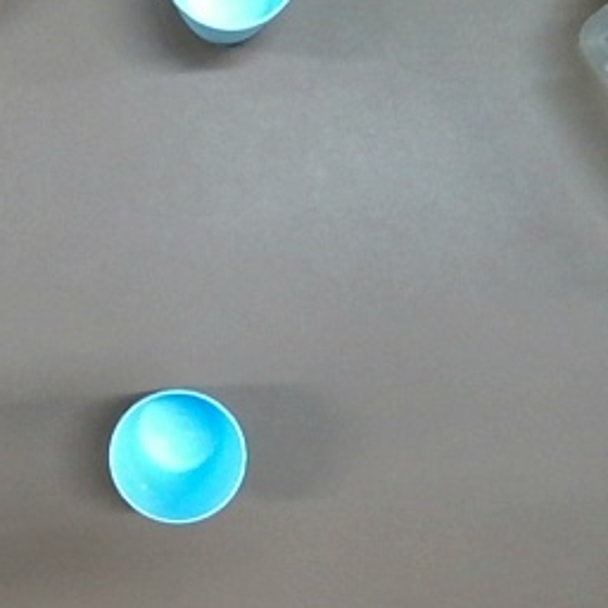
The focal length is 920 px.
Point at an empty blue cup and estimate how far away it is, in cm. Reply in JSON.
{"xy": [181, 457], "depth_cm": 59.7}
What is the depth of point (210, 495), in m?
0.566
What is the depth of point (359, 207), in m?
0.573
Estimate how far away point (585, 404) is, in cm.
59.5
